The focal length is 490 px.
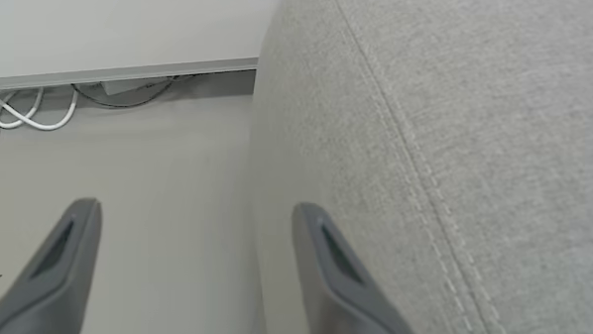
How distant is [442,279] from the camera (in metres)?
0.169

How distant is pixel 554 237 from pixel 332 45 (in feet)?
0.536

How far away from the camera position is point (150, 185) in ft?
2.083

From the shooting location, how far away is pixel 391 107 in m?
0.227

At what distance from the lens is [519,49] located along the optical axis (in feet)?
0.755

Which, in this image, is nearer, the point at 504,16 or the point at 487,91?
the point at 487,91

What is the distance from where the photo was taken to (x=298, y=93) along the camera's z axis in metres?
0.296

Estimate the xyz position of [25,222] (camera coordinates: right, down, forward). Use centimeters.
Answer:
(-34.4, 7.0, 56.3)

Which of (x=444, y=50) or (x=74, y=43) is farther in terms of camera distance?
(x=74, y=43)

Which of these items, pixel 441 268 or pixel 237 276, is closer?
pixel 441 268

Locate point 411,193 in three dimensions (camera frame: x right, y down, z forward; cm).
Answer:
(4.2, 1.0, 19.5)

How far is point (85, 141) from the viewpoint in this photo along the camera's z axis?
68.6cm

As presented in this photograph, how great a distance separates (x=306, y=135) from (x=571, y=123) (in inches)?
4.81

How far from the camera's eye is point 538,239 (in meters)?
0.165

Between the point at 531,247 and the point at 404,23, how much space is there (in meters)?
0.143

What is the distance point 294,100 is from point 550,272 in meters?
0.180

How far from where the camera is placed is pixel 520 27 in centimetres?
24.3

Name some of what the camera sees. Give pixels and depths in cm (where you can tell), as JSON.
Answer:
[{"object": "coiled white cable", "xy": [5, 121]}, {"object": "seat", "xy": [560, 186], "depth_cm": 17.5}]
